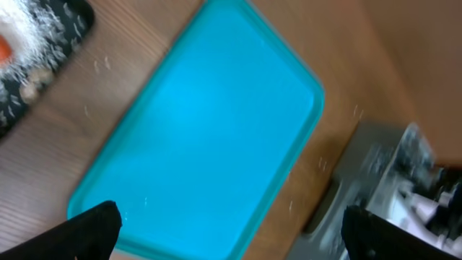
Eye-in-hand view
gap fingertips the teal tray at <196, 159> - 289 millimeters
